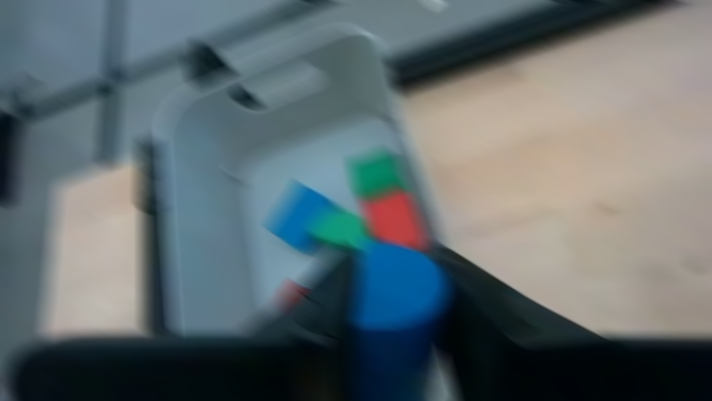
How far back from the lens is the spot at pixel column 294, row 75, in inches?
Close to 8.9 inches.

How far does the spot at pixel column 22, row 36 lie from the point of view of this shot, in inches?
Around 76.2 inches.

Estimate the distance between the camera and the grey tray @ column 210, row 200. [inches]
It's 9.1 inches away.

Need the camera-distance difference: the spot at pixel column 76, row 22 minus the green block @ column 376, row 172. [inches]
The spot at pixel column 76, row 22 sits 63.8 inches further back.

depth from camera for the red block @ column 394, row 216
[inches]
8.6 inches from the camera.

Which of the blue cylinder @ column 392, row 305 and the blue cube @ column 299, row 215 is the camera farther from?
It's the blue cube.

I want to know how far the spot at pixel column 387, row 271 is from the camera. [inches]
3.6 inches.

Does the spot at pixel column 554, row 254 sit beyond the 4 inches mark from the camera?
Yes

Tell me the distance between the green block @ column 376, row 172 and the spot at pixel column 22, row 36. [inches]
roughly 104.5 inches

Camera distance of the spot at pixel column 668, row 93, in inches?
That's 8.7 inches.

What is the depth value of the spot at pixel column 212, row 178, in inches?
Depth: 9.4 inches.

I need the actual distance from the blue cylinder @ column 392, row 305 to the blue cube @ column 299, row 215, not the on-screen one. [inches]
I get 6.4 inches.

